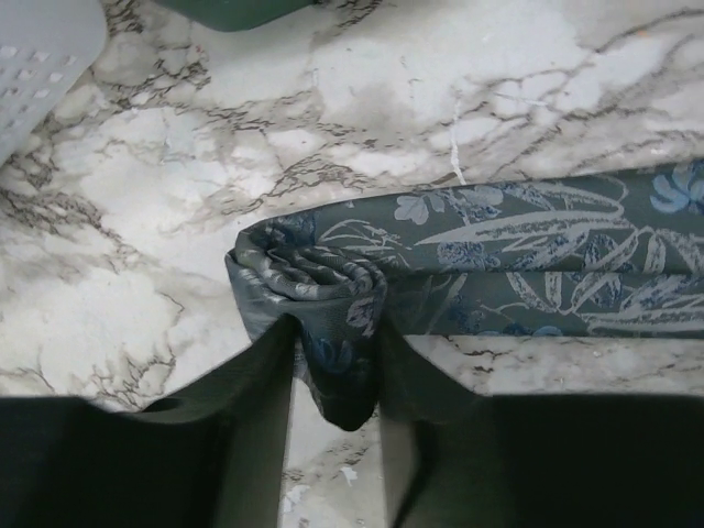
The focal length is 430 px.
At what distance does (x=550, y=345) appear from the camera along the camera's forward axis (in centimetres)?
15.7

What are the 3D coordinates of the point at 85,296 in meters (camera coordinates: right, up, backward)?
(-0.141, -0.014, -0.223)

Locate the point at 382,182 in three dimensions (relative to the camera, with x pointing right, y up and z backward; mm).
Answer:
(10, 34, -167)

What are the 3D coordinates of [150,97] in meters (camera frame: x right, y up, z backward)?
(-0.093, 0.078, -0.193)

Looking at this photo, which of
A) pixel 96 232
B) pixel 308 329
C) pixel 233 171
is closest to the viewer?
pixel 308 329

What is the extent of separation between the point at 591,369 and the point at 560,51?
0.362 feet

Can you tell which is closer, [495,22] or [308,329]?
[308,329]

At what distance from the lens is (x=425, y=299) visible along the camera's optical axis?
16.2 cm

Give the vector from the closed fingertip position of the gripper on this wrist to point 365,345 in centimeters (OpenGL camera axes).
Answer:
(1.0, -0.4, 2.1)

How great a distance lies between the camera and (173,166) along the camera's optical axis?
195 millimetres

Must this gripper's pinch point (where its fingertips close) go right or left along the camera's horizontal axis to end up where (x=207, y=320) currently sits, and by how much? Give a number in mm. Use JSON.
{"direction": "left", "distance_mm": 63}

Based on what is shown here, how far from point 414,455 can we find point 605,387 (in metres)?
0.14

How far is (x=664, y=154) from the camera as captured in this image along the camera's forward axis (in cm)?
13.8

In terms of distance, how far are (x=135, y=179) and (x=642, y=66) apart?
8.18 inches

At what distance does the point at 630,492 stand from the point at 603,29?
0.509 feet

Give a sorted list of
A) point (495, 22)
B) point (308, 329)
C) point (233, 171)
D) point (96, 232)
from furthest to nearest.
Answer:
point (96, 232)
point (233, 171)
point (495, 22)
point (308, 329)

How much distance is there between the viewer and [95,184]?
0.690 ft

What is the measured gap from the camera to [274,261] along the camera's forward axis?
5.85 inches

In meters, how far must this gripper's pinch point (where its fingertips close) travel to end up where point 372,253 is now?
0.03

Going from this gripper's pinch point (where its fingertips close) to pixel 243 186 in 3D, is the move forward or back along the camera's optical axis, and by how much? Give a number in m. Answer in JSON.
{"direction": "forward", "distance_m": 0.036}

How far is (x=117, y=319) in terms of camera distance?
219mm

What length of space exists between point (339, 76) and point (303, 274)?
0.269 feet

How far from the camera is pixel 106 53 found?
197 millimetres

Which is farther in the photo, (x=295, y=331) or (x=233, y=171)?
(x=233, y=171)

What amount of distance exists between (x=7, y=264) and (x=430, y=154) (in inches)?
9.40

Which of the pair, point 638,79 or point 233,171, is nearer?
point 638,79

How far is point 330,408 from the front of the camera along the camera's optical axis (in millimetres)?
131
